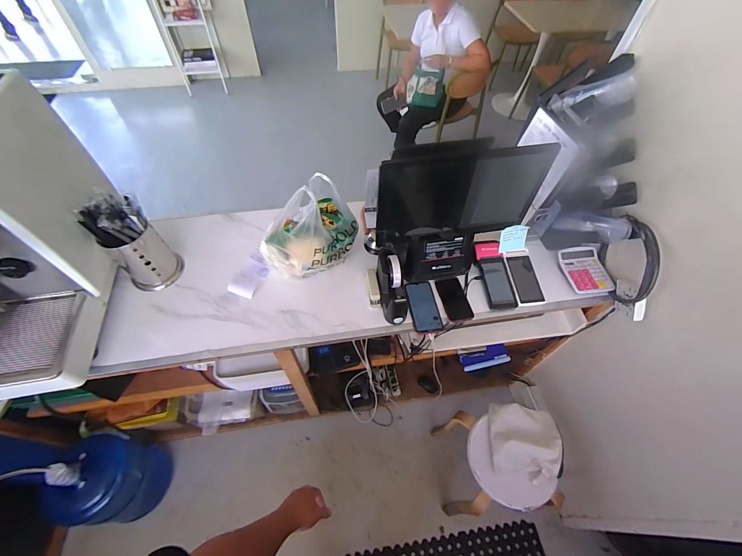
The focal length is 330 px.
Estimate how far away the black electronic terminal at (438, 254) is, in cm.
91.8
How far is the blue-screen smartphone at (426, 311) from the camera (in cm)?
91.4
